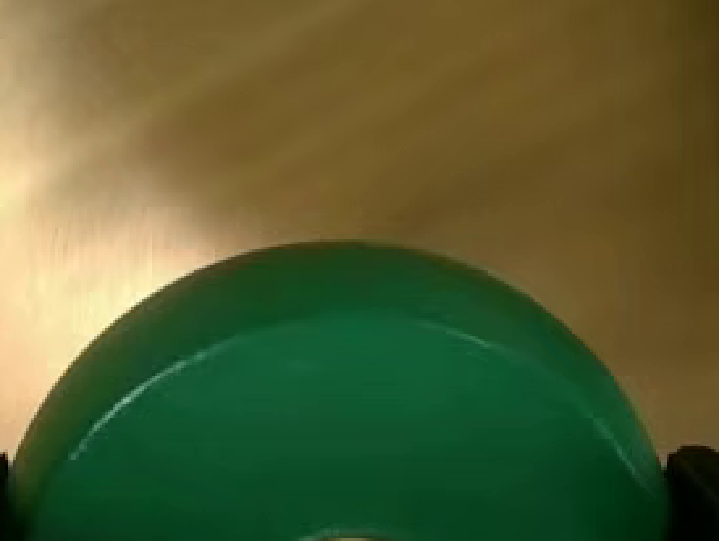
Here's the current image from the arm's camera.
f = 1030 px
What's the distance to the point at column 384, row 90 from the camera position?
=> The camera is 0.141 m from the point at column 384, row 90.
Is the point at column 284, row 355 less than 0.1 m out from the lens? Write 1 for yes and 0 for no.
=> 1
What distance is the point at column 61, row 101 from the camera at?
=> Looks like 0.136 m.
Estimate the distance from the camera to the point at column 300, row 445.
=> Estimated at 0.077 m.
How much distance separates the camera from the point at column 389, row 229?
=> Roughly 0.149 m from the viewpoint.
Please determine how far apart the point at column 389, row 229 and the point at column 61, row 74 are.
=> Somewhere around 0.051 m.
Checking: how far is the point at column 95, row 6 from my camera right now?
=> The depth is 0.131 m.
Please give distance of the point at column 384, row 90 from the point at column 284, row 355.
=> Approximately 0.073 m.
